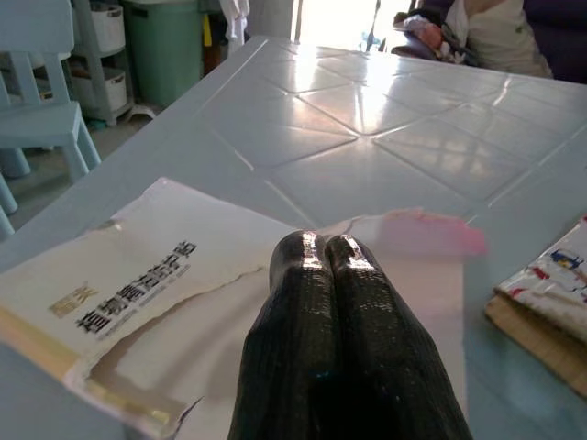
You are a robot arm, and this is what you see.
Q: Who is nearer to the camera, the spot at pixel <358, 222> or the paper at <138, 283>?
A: paper at <138, 283>
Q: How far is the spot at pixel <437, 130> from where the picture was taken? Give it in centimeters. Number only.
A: 36.6
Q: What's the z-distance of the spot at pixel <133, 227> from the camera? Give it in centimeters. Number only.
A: 17.2
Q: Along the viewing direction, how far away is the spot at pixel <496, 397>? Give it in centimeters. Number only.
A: 13.4
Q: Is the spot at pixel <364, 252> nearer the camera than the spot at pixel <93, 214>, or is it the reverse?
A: spot at pixel <364, 252>
